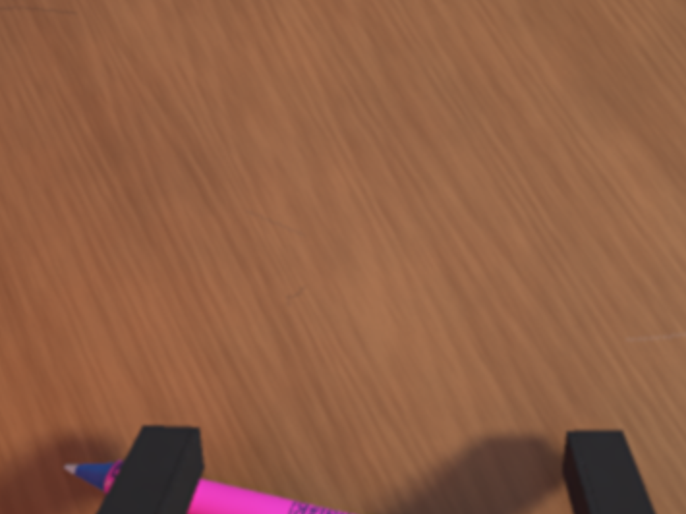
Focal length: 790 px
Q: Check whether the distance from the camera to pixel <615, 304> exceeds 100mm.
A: yep
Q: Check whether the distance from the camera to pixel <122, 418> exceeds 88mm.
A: yep
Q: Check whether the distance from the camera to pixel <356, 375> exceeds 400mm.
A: nope
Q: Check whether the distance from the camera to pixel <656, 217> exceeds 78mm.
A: yep
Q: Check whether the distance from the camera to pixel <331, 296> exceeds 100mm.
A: yep
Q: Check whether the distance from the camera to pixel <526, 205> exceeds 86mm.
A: yep
